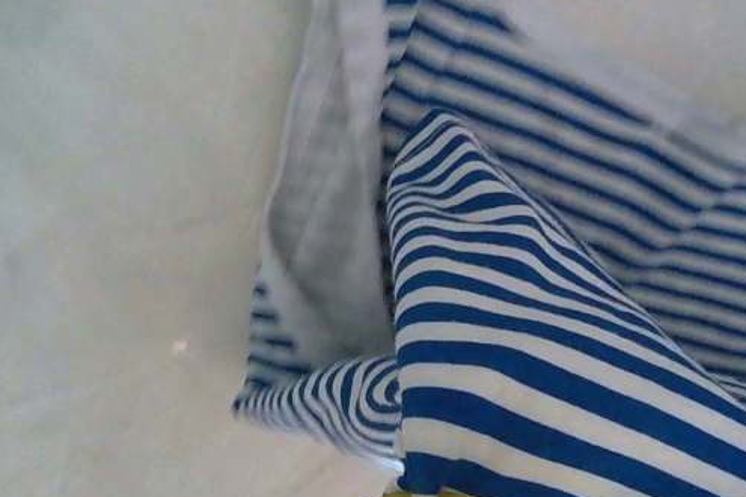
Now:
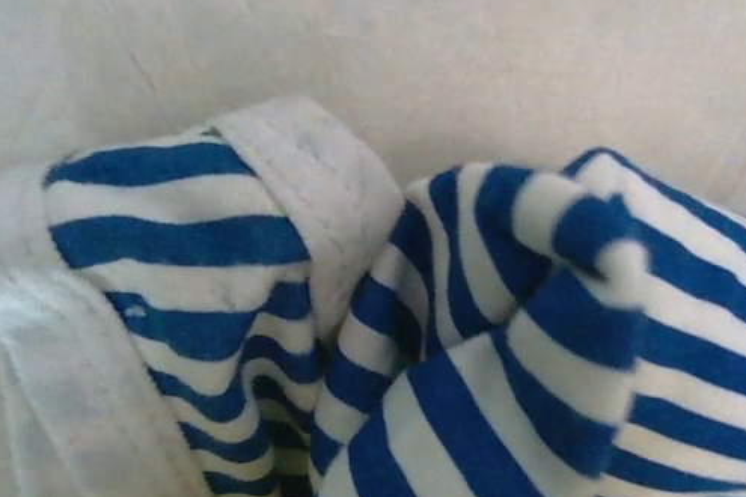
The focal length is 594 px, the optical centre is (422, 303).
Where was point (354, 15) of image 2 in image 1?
out of view
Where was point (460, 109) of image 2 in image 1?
out of view
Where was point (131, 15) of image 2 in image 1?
out of view
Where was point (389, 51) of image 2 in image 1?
out of view
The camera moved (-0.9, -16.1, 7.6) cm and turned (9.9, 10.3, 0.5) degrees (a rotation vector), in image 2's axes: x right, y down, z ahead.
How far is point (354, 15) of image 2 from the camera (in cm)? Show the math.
Match in image 1: out of view, so can't triangulate
Estimated depth ≈ 7.3 cm
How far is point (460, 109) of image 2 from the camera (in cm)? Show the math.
Match in image 1: out of view, so can't triangulate
Estimated depth ≈ 8.1 cm
